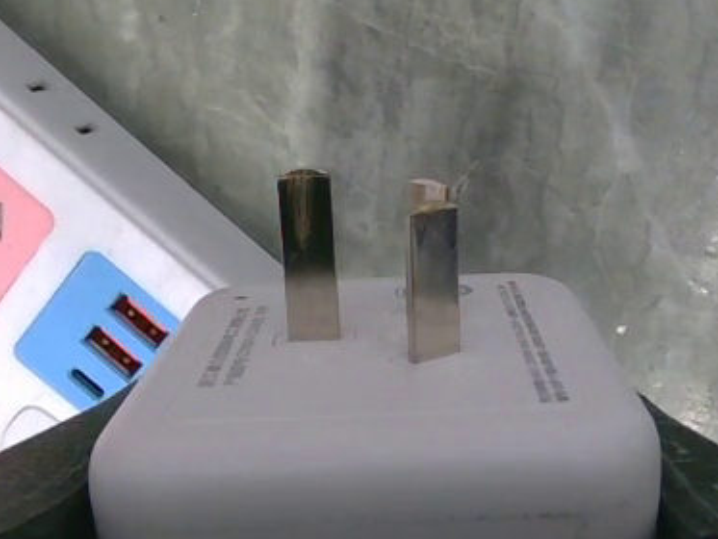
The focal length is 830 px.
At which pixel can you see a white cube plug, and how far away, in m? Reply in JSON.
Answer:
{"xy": [374, 514], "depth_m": 0.081}

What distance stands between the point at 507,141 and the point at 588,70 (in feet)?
0.08

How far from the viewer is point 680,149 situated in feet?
0.57

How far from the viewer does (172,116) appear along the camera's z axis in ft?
0.64

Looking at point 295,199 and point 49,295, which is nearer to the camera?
point 295,199

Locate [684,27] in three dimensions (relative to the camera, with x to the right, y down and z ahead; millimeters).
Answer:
(68, -50, 167)

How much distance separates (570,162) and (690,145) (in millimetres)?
26

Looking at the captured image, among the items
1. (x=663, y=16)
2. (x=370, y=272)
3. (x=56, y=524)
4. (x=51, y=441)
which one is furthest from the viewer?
(x=370, y=272)

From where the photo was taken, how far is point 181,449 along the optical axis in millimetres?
85

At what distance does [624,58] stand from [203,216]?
9.9 cm

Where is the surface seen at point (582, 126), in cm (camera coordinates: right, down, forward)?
(4.9, -3.1, 17.8)

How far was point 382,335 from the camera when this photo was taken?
0.10 metres

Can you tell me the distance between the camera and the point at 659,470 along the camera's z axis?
8.4 centimetres

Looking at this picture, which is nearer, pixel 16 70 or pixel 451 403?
pixel 451 403

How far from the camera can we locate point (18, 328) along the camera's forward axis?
186mm

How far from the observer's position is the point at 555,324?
4.14 inches

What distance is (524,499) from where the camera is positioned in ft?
0.26

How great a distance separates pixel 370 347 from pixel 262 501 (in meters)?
0.03
